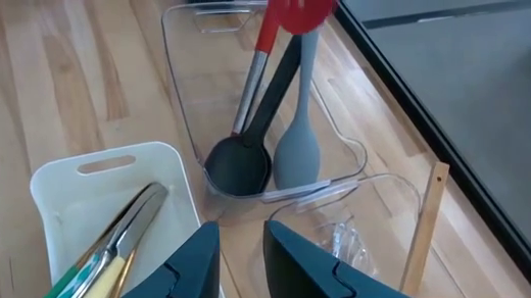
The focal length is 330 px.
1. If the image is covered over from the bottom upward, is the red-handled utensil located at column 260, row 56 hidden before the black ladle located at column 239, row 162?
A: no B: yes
A
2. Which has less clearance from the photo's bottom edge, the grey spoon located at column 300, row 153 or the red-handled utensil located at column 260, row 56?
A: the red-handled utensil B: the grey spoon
B
